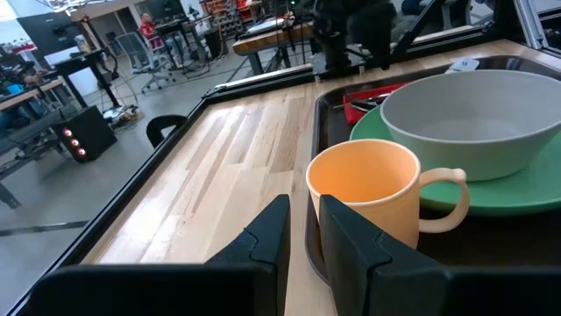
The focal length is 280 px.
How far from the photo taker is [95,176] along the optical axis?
2815mm

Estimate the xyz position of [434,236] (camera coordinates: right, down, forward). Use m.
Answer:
(0.135, 0.067, 0.250)

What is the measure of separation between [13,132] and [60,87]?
800 mm

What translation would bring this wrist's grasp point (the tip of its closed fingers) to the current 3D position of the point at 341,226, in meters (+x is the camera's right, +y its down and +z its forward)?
(0.006, -0.001, -0.032)

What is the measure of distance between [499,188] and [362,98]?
12.18 inches

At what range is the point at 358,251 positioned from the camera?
6.5cm

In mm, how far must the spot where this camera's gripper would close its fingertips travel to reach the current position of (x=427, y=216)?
203

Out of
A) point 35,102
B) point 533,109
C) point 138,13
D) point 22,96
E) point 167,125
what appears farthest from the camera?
point 138,13

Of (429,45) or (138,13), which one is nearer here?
(429,45)

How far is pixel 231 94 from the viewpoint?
765 mm

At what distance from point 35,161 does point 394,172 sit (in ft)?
15.779

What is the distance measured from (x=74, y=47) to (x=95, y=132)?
1280mm

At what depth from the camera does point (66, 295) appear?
0.117 feet

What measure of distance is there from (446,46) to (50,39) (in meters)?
4.231

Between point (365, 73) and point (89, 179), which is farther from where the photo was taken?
point (89, 179)

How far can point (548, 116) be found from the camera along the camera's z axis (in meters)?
0.272

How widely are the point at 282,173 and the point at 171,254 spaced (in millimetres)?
177

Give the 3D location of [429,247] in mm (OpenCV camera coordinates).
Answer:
(127, 75, 242)

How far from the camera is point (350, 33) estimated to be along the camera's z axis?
38.3 cm

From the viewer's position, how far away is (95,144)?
10.675ft

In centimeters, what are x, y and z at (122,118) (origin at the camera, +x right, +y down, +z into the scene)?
(-222.3, -59.2, 391.8)

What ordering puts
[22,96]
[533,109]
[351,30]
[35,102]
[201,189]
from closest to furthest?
[533,109], [351,30], [201,189], [22,96], [35,102]

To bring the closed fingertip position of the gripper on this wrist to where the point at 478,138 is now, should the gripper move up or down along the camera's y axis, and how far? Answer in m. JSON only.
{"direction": "up", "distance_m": 0.046}

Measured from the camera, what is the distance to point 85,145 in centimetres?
312.2

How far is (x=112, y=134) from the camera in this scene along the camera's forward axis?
350.4 centimetres

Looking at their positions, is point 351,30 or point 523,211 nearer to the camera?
point 523,211

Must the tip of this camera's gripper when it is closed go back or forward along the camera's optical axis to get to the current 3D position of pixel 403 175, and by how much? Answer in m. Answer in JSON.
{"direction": "forward", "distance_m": 0.115}
